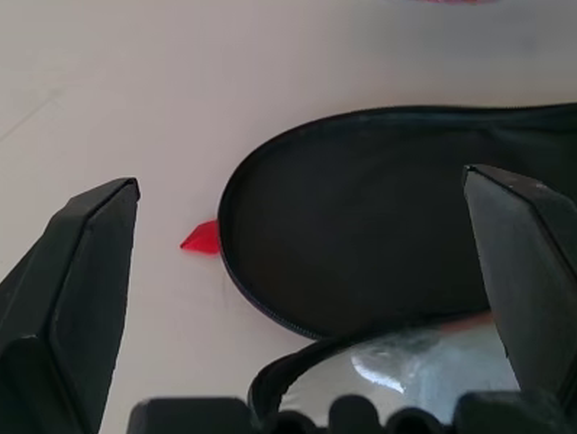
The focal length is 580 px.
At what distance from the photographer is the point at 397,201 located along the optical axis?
1.115 feet

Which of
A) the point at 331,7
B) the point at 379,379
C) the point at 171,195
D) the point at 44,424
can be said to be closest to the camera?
the point at 44,424

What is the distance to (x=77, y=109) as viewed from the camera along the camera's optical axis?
47.9cm

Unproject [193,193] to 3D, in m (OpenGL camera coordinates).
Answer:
(-0.064, 0.016, -0.385)

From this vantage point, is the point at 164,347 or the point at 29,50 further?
the point at 29,50

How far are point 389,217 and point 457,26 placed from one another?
0.769ft

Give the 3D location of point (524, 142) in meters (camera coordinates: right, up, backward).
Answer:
(0.144, 0.045, -0.354)

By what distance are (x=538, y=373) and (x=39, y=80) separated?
0.536 m

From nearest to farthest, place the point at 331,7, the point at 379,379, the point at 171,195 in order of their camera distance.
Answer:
the point at 379,379 → the point at 171,195 → the point at 331,7

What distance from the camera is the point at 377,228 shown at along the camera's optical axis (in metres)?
0.328

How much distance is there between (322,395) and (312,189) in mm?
133

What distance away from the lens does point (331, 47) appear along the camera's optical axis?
0.489 metres

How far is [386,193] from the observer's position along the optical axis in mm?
345

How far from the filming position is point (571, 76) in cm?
41.1

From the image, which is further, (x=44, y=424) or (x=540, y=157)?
(x=540, y=157)

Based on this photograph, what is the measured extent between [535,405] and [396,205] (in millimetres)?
276

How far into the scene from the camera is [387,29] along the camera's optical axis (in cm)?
49.4

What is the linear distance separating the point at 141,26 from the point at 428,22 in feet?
0.938

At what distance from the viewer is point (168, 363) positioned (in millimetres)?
298

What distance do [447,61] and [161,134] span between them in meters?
0.230

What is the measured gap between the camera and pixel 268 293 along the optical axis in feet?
0.989

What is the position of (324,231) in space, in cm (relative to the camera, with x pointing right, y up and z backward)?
(2.0, -0.8, -33.1)

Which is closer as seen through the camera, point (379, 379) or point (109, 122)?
point (379, 379)
